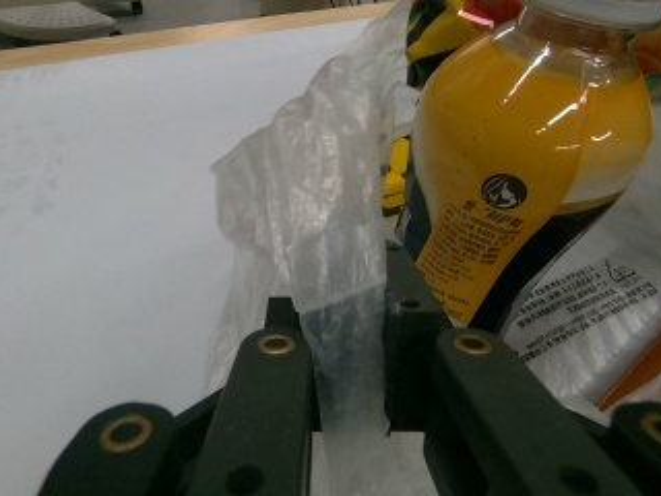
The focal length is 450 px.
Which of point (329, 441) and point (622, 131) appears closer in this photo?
point (329, 441)

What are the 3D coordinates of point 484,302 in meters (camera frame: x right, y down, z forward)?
(0.049, 0.018, 0.147)

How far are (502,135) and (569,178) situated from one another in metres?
0.02

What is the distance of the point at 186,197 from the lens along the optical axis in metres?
0.26

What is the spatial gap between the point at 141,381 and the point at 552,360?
0.18 meters

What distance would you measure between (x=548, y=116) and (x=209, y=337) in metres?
0.16

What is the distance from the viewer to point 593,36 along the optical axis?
100mm

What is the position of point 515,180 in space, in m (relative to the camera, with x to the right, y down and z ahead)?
(0.044, -0.016, 0.110)

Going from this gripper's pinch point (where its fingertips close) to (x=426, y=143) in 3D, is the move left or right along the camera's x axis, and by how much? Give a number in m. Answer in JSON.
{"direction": "right", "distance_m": 0.025}

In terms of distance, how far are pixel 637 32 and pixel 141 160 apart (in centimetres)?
26.1

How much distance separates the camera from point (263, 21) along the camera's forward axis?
1.560 feet

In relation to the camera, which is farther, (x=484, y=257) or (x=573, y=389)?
(x=573, y=389)

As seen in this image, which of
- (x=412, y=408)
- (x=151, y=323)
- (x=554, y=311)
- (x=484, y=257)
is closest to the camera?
(x=412, y=408)

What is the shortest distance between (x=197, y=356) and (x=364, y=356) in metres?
0.13

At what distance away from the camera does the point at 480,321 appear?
0.16 metres

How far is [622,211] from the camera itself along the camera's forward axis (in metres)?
0.29

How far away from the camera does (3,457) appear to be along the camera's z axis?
0.508 feet

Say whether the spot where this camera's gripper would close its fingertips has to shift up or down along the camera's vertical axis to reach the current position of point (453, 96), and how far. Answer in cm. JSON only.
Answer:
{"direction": "up", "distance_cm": 4.6}

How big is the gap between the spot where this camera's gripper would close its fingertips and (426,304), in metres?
0.04

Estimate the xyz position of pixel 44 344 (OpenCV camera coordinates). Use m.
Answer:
(-0.125, 0.042, 0.187)

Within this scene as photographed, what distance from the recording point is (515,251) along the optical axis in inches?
4.97

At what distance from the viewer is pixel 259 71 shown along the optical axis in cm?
38.3

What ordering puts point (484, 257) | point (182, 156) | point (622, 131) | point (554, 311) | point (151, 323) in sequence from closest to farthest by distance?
point (622, 131) < point (484, 257) < point (151, 323) < point (554, 311) < point (182, 156)

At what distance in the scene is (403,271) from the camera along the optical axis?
9.4cm

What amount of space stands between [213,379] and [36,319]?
3.45 inches

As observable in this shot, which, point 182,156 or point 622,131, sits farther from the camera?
point 182,156

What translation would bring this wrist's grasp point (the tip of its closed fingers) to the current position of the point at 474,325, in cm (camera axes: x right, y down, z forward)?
(4.7, 1.9, 4.4)
